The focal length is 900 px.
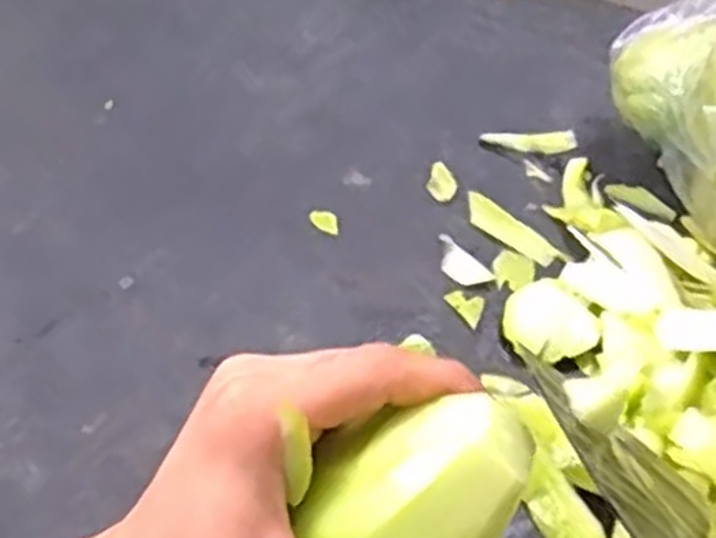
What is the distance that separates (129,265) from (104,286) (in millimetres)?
20

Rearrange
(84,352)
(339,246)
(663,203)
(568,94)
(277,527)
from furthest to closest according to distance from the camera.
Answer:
(568,94)
(663,203)
(339,246)
(84,352)
(277,527)

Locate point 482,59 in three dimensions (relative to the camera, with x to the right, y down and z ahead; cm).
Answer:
(9.6, -16.2, 69.4)

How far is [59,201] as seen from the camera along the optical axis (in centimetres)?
53.6

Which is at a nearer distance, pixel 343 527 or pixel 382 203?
pixel 343 527

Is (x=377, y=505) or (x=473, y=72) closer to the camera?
(x=377, y=505)

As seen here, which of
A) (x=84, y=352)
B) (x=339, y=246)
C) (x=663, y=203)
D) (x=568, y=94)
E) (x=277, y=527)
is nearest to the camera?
(x=277, y=527)

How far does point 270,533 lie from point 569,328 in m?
0.286

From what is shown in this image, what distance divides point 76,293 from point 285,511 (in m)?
0.274

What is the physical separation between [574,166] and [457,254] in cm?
13.0

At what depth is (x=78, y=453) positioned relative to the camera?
421 millimetres

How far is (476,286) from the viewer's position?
0.525m

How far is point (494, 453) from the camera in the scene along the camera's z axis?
244 mm

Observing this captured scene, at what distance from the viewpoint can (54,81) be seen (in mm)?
611

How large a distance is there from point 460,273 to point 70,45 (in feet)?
1.102

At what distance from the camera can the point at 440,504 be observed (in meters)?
0.246

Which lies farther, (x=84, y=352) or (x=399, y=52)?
(x=399, y=52)

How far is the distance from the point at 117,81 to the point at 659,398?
40.7 centimetres

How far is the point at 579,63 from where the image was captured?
70.5 cm

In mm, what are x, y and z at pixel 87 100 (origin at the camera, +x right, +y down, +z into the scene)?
(-184, -114, 597)

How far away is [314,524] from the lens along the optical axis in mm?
261

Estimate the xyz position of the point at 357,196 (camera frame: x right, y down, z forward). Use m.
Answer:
(-0.001, -0.046, 0.574)

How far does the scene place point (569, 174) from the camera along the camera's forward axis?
1.997ft
